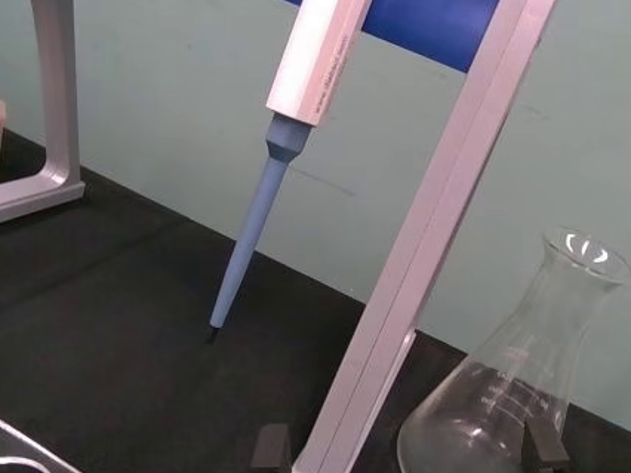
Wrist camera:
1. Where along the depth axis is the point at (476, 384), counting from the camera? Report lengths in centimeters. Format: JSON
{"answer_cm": 26.8}
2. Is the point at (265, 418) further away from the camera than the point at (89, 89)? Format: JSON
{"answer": false}
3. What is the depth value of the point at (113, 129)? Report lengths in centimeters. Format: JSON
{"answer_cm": 83.4}
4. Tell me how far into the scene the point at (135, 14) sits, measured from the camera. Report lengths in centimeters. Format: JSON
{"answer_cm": 75.8}
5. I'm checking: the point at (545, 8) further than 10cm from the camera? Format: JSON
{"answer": true}
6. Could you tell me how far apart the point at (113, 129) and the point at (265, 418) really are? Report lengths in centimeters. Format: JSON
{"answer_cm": 62.5}
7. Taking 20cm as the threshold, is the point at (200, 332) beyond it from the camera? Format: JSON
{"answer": true}
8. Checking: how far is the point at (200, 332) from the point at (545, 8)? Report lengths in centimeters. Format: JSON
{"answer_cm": 26.2}
